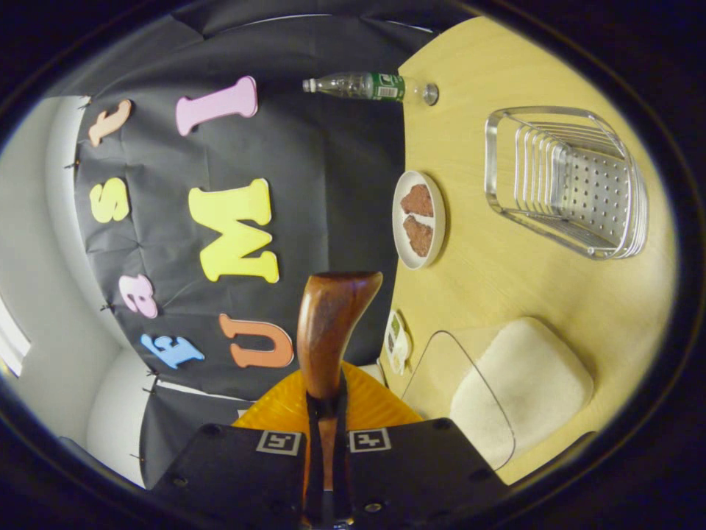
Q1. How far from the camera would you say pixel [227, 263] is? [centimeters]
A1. 70.3 cm.

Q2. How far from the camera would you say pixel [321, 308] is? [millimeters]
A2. 85 mm.

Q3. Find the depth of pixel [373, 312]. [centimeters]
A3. 78.5 cm.

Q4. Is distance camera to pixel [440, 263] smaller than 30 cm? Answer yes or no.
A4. No.

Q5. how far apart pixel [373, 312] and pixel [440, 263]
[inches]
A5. 16.3 in.

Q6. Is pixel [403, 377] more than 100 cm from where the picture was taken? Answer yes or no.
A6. No.

